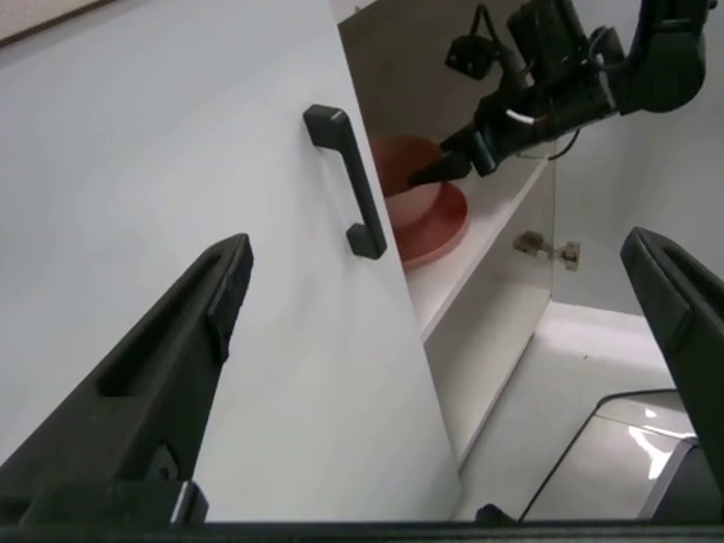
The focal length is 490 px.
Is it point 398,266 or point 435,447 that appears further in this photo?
point 435,447

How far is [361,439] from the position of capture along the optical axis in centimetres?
36.3

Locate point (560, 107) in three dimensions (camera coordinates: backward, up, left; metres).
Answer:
(-0.434, 0.149, -0.181)

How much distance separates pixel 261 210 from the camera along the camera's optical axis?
0.238 meters

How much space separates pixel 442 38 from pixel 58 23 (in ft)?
1.825

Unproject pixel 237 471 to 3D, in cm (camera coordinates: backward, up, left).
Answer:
(-26.3, -10.5, 6.5)

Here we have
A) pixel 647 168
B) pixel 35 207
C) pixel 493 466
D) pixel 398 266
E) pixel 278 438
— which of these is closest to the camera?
pixel 35 207

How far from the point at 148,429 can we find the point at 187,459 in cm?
1.8

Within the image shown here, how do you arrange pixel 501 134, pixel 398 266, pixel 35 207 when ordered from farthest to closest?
pixel 501 134 → pixel 398 266 → pixel 35 207

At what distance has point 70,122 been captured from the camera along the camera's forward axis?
164 millimetres

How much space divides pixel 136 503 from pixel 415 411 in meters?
0.390

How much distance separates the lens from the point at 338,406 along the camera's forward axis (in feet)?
1.077

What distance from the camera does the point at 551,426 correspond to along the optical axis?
76.4 cm

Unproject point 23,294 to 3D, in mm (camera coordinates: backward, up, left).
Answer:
(-166, -8, 108)

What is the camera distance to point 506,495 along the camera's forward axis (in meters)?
0.702

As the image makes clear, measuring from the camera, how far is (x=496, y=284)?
846 millimetres

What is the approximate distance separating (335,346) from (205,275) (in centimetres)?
20.8

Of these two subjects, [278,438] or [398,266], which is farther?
[398,266]

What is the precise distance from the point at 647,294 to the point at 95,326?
18.2 centimetres

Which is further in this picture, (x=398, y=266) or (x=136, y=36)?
(x=398, y=266)

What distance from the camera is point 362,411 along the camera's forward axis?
356 mm

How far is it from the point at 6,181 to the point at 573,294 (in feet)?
2.560

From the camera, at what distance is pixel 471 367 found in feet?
2.446
